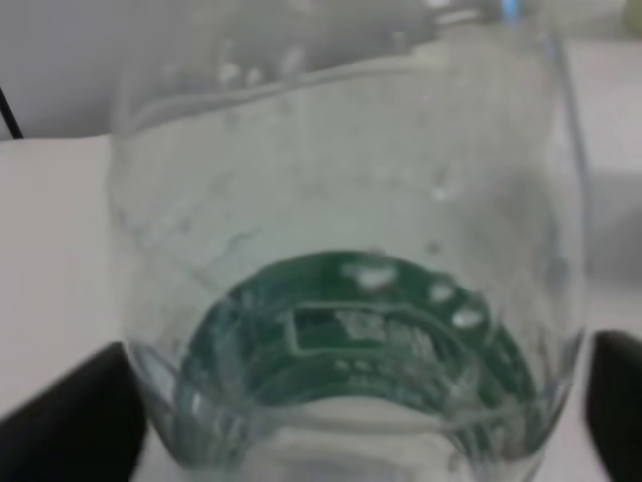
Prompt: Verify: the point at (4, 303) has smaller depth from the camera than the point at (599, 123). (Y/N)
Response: Y.

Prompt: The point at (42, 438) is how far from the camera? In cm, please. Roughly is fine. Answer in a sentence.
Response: In this image, the depth of the point at (42, 438) is roughly 10 cm.

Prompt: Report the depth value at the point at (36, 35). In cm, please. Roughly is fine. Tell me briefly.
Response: The point at (36, 35) sits 30 cm from the camera.

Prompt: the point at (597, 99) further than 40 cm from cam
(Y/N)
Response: N.

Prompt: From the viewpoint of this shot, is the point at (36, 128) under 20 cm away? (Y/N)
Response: N.

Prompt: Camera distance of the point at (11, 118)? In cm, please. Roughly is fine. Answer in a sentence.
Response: From the look of it, the point at (11, 118) is 33 cm from the camera.

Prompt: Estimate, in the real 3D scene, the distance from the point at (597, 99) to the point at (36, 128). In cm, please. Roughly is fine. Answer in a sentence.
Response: The straight-line distance between the point at (597, 99) and the point at (36, 128) is 29 cm.

